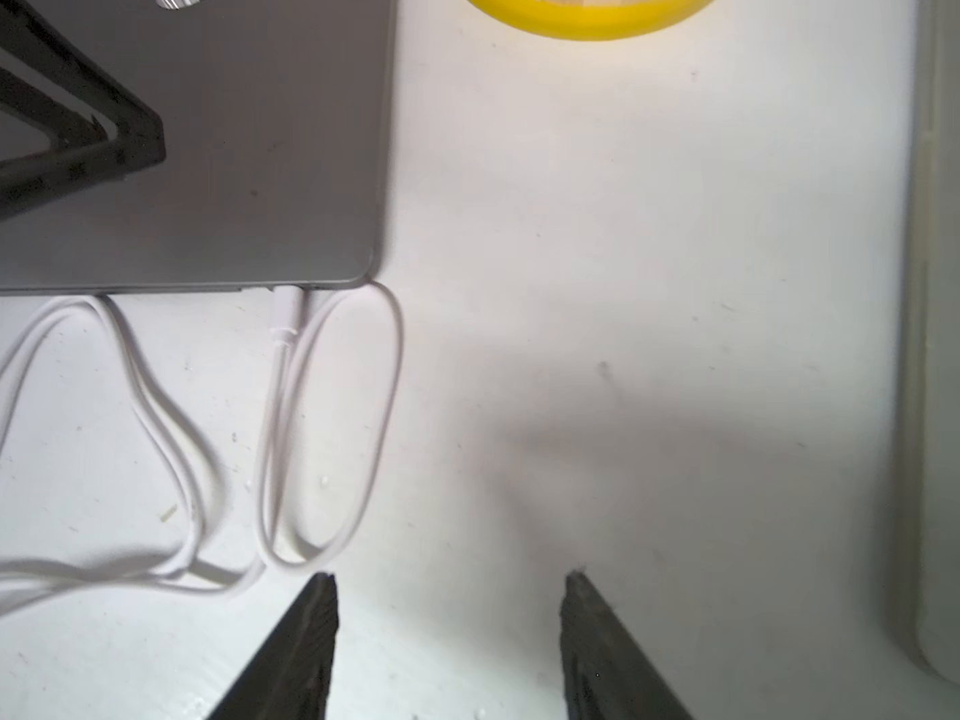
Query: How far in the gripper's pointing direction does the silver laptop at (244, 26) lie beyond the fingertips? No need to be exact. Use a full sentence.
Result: The along-axis distance from the fingertips to the silver laptop at (244, 26) works out to 8 inches.
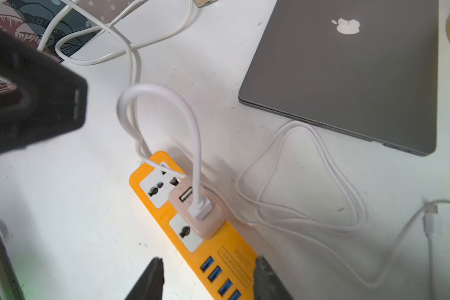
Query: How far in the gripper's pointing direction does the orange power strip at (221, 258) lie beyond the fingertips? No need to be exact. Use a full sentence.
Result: The along-axis distance from the fingertips to the orange power strip at (221, 258) works out to 2 inches.
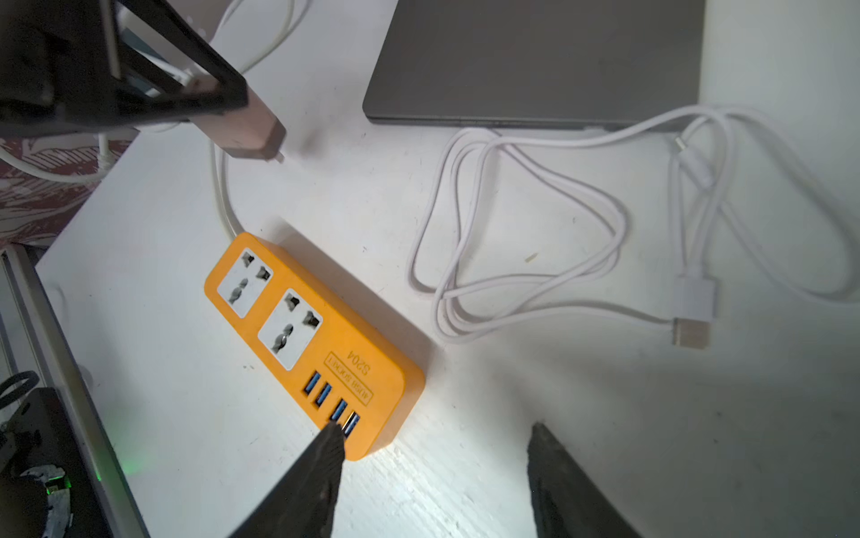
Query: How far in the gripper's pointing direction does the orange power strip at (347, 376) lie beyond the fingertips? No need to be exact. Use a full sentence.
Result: The along-axis distance from the fingertips to the orange power strip at (347, 376) works out to 2 inches.
